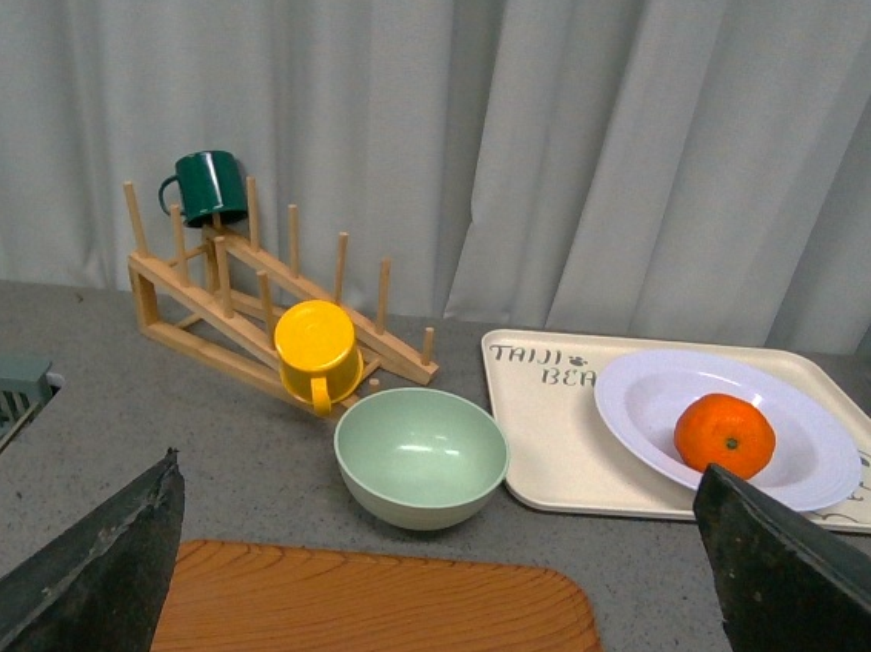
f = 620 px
Query: Find: distance between gripper tips and the wooden board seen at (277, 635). Use a full sentence.
Result: The distance from the fingertips to the wooden board is 0.328 m.
